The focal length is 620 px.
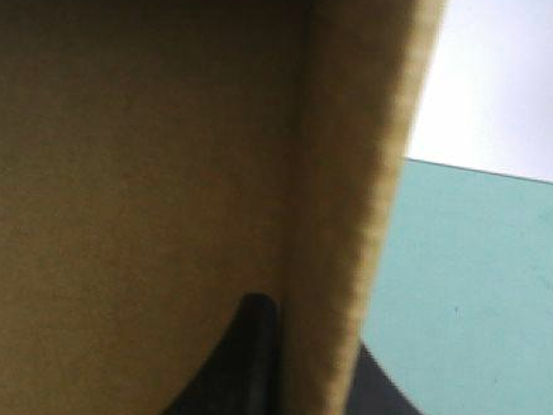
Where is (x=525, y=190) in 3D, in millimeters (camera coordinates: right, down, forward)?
(214, -15, 538)

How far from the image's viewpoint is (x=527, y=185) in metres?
0.542

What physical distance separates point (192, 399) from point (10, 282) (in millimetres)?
108

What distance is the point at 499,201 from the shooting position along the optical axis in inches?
20.83

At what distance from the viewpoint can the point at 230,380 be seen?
0.291 ft

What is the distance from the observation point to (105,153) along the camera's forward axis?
161 millimetres

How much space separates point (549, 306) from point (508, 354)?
56 millimetres

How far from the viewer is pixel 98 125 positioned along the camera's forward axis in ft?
0.521

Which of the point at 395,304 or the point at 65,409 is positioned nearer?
the point at 65,409

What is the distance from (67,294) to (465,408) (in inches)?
13.04

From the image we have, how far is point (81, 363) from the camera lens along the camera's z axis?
179 millimetres

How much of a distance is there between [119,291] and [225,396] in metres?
0.094

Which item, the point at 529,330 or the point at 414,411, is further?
the point at 529,330

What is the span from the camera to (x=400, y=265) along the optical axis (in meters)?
0.487

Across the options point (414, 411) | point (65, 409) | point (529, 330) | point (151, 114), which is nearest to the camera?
point (414, 411)

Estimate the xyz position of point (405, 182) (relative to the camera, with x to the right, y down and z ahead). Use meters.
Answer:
(0.111, -0.021, 0.534)

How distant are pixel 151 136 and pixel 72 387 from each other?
77mm

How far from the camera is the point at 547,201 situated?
1.747ft

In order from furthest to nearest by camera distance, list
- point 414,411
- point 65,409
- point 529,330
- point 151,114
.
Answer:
point 529,330 > point 65,409 > point 151,114 > point 414,411

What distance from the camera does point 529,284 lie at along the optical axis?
19.10 inches

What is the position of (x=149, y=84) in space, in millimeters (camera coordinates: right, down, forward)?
(-32, -31, 155)

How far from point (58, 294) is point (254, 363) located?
0.321ft

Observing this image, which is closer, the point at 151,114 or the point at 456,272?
the point at 151,114
